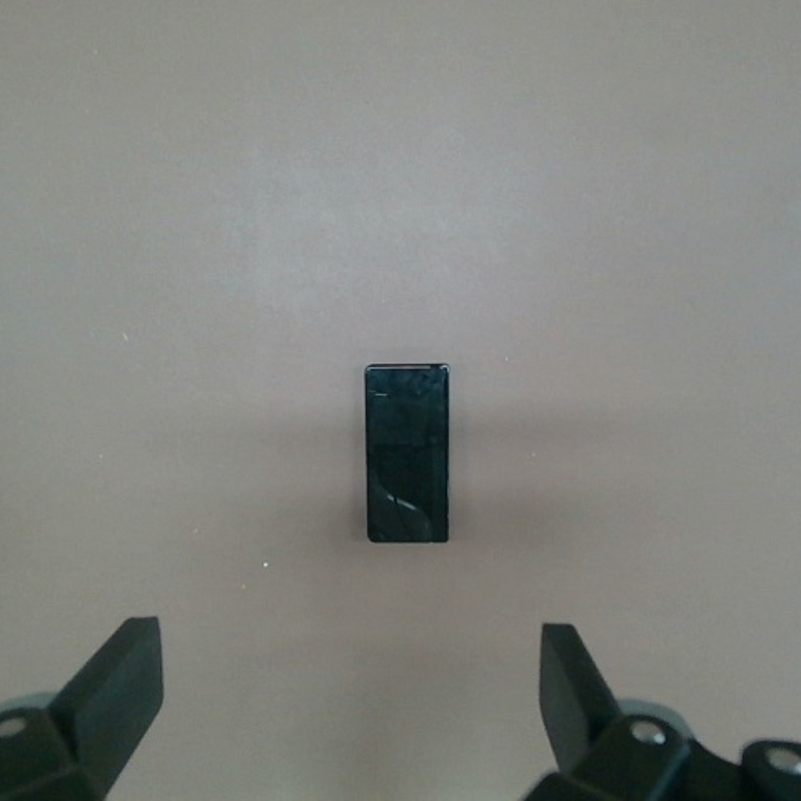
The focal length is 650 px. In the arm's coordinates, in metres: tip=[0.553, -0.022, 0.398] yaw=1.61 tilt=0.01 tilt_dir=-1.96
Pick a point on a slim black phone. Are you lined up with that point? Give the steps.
Slim black phone: pixel (409, 454)
Going straight down, the gripper lands at: (385, 421)
Offset right in the image ≈ 0.020 m
Offset up in the image ≈ -0.029 m
Image right, in the arm's axes = (cos(yaw), sin(yaw)) = (cos(1.61), sin(1.61)) = (-0.039, 0.999)
Image up, in the arm's axes = (-sin(yaw), cos(yaw)) = (-0.999, -0.039)
Move = offset right × image right + offset up × image up = 0.020 × (-0.039, 0.999) + (-0.029) × (-0.999, -0.039) = (0.028, 0.021) m
Target = tip + move = (0.553, -0.022) + (0.028, 0.021) = (0.581, -0.001) m
Length of the move = √(0.028² + 0.021²) = 0.035 m
Lined up (within 0.02 m)? 0.035 ≥ 0.02, so no
